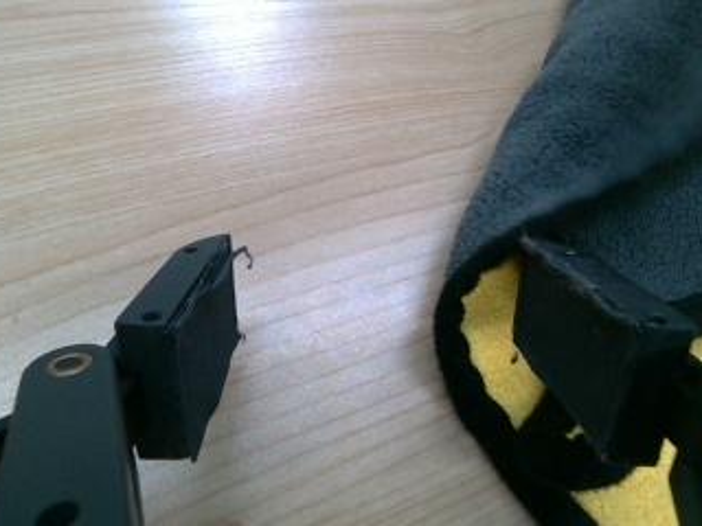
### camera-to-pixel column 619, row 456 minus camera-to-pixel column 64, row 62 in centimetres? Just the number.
-7.7

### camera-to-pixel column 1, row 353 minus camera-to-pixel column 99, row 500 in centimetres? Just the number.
6.1

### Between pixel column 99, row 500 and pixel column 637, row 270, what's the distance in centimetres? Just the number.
12.6

